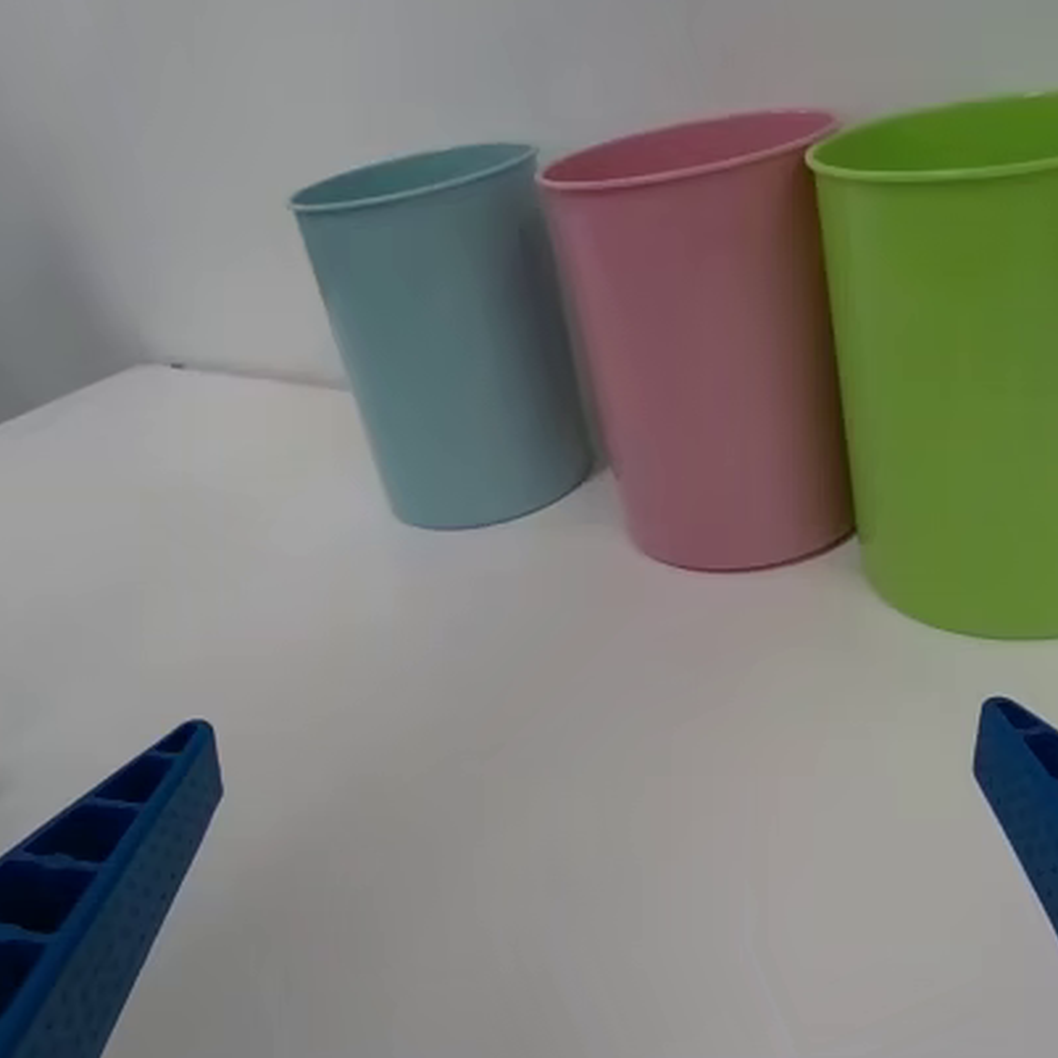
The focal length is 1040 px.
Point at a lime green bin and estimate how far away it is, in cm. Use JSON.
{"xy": [1009, 330], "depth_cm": 39.9}
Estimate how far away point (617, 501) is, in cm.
66.4
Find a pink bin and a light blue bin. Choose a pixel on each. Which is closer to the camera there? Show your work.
Pink bin: pixel (701, 290), depth ≈ 48.7 cm
Light blue bin: pixel (446, 314), depth ≈ 60.7 cm
Depths: 48.7 < 60.7
Closer to the camera: pink bin
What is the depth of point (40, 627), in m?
0.660
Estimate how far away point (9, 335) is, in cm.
127.7
